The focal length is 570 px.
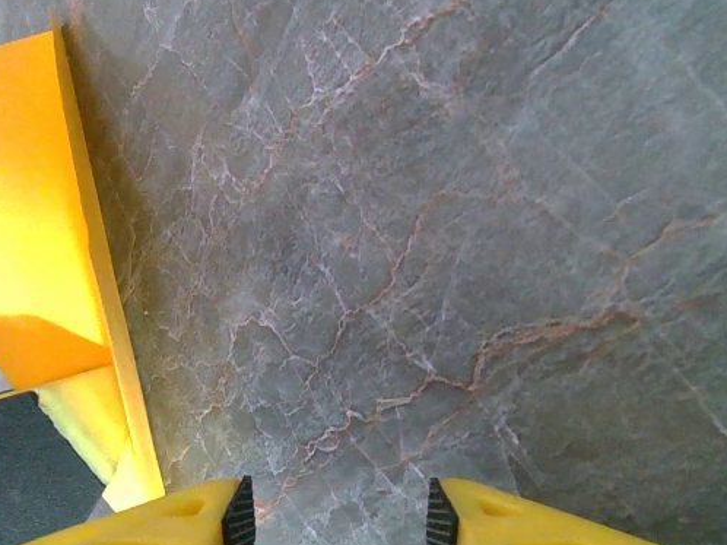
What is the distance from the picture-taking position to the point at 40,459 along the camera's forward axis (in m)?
0.151

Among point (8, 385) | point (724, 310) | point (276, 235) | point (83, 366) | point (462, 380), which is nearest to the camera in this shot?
point (724, 310)

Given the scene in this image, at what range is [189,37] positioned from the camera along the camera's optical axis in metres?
0.143

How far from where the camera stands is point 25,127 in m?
0.197

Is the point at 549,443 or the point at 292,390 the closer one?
the point at 549,443

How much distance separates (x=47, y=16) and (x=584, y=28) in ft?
0.653

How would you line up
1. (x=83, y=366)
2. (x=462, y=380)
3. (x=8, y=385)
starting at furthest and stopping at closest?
(x=8, y=385), (x=83, y=366), (x=462, y=380)

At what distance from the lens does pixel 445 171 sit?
97 mm

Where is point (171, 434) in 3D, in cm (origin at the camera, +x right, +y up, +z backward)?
(-6.4, -5.4, -18.5)

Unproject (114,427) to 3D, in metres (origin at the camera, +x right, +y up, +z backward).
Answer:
(-0.077, -0.048, -0.172)

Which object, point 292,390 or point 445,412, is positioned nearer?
point 445,412

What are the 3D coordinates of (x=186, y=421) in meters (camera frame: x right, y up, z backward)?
(-0.056, -0.047, -0.176)

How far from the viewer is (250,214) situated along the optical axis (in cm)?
13.6

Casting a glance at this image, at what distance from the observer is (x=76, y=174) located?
0.191 meters

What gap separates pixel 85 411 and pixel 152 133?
8.4 centimetres

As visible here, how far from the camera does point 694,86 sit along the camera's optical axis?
0.071 meters

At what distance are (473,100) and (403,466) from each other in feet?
0.231

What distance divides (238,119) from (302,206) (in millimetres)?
29

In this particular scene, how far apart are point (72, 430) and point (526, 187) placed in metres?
0.141

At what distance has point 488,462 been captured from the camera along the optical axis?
0.100 metres

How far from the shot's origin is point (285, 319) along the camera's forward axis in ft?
0.438

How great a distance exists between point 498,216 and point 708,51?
0.034m
